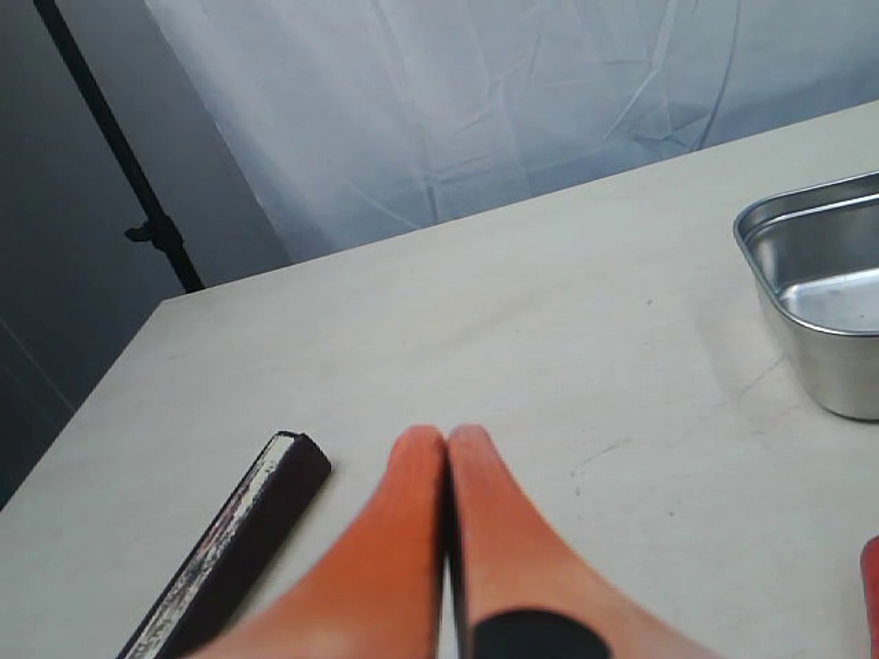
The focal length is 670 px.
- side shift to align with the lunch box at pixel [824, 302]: right 23 cm
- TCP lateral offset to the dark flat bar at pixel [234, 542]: left 11 cm
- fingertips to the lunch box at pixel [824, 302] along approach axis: 29 cm
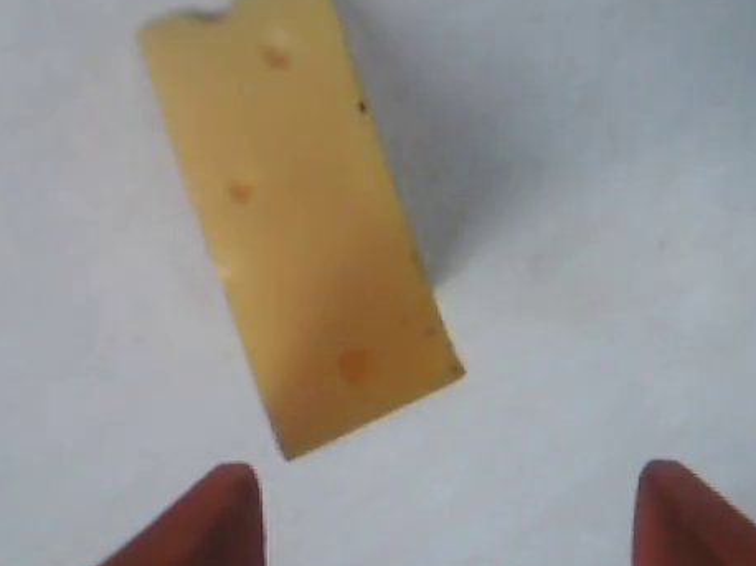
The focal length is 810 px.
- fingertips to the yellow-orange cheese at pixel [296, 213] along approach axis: 2 cm
